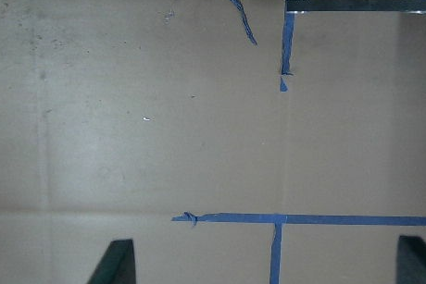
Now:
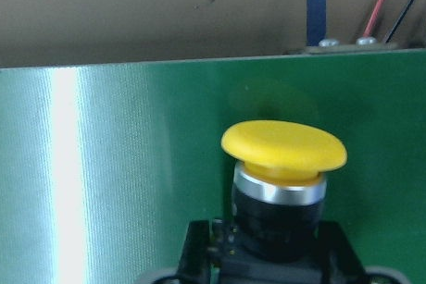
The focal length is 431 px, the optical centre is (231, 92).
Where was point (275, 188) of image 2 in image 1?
out of view
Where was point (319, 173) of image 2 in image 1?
out of view
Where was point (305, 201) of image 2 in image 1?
out of view
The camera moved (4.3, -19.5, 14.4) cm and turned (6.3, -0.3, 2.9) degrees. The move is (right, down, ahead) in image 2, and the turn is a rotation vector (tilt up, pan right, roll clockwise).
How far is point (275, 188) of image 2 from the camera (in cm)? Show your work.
In image 1: out of view, so can't triangulate
Depth ≈ 13.6 cm
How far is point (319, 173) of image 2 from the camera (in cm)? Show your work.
In image 1: out of view, so can't triangulate
Depth ≈ 14.7 cm
